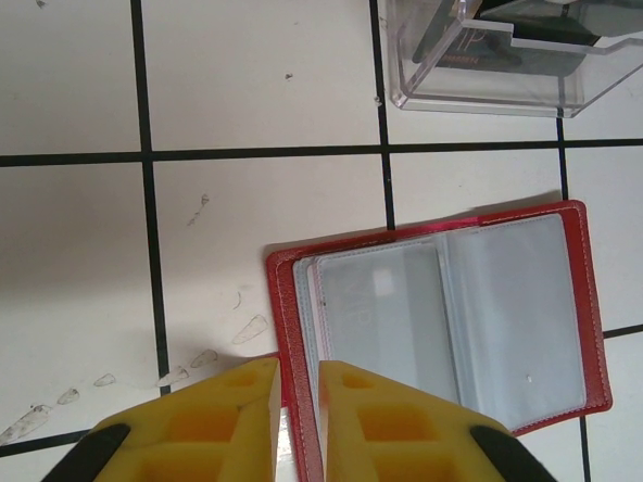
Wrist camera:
the red card holder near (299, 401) offset above or below gripper aim (wrist camera) = down: 6.9 centimetres
the red card holder ahead of fingertips along the gripper's pointing direction = 5.4 centimetres
